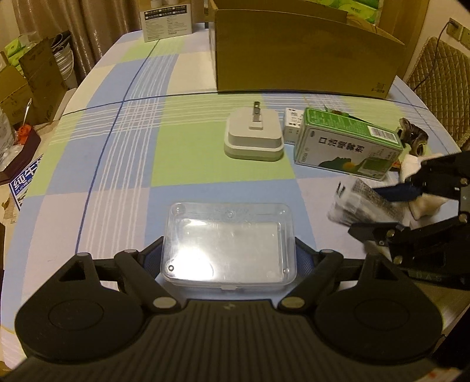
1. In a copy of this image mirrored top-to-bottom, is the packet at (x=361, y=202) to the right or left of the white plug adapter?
right
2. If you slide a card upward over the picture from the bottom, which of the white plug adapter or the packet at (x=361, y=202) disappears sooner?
the packet
